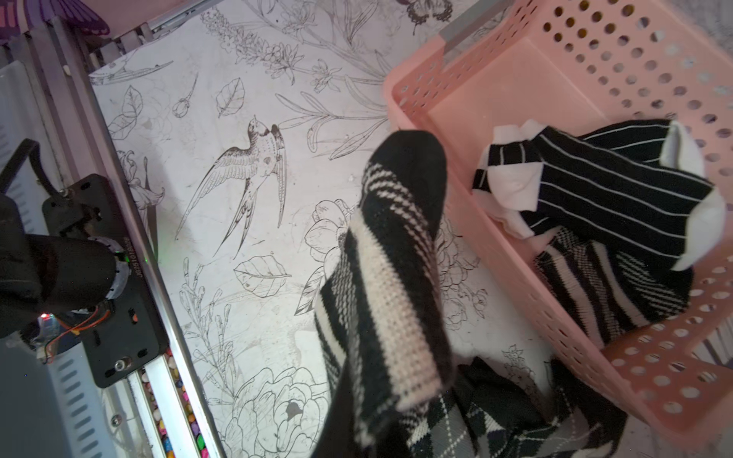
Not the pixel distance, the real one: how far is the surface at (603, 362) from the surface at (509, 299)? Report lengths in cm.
It's about 8.8 cm.

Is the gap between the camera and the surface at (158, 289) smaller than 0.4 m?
yes

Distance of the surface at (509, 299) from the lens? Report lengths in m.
The surface at (509, 299) sits about 0.245 m away.

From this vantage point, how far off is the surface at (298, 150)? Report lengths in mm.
Estimated at 280 mm.

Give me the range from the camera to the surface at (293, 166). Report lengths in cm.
Roughly 27.8 cm from the viewpoint.

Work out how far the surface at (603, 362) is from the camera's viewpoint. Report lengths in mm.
158 mm.

